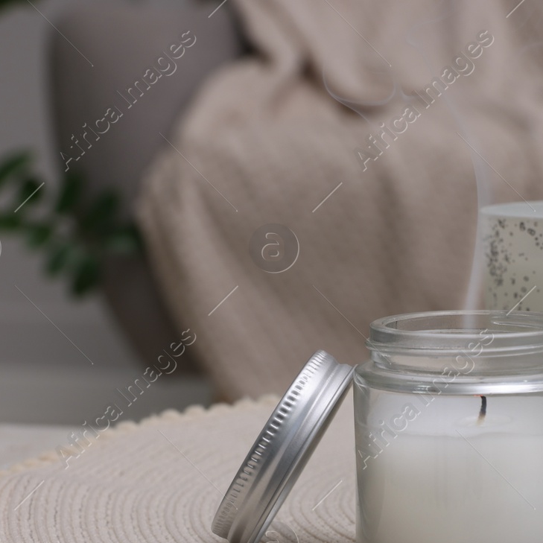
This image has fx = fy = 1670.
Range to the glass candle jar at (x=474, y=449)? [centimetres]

approximately 44.1 centimetres

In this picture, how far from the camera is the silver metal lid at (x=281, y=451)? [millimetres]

approximately 458 millimetres

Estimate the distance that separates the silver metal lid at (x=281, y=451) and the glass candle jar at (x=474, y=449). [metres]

approximately 0.055 metres

